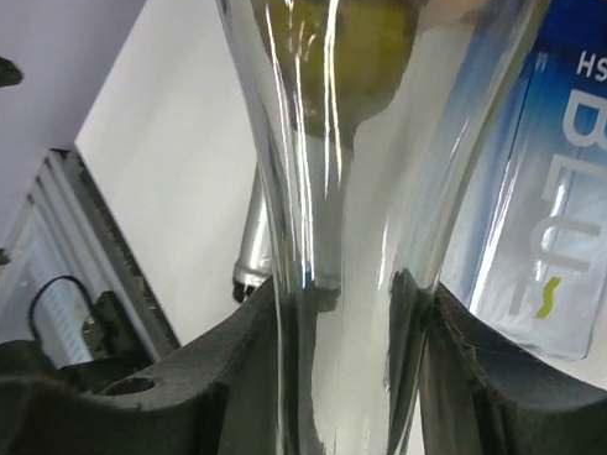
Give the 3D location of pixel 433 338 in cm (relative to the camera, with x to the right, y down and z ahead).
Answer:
(2.6, 2.2, 10.4)

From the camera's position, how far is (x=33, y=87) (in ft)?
2.01

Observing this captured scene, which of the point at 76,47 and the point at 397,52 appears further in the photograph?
the point at 76,47

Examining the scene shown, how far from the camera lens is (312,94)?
105mm

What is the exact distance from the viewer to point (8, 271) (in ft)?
2.42

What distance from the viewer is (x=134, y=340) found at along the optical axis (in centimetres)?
53.6

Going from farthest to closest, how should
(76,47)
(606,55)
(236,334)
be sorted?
1. (76,47)
2. (606,55)
3. (236,334)

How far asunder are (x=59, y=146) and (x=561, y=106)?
62.7 centimetres

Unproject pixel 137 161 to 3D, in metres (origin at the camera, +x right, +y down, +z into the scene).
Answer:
(-0.164, -0.067, 0.555)

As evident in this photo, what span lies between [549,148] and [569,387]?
0.502ft

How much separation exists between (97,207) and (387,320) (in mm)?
550

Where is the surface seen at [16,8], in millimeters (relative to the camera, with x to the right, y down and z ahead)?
(-276, -214, 545)

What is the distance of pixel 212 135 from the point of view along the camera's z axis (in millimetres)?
483

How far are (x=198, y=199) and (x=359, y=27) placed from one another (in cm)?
40.3

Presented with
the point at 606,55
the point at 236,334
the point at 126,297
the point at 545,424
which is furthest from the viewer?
the point at 126,297

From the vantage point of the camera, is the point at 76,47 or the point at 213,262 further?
the point at 76,47

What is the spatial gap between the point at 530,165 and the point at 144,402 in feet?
0.59

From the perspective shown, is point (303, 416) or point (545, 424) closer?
point (545, 424)

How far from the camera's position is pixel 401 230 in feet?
0.37

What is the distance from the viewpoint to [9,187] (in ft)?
2.26

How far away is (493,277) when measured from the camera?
0.21m

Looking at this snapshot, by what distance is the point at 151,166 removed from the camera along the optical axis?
1.773 feet

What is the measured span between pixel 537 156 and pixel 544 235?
0.03m
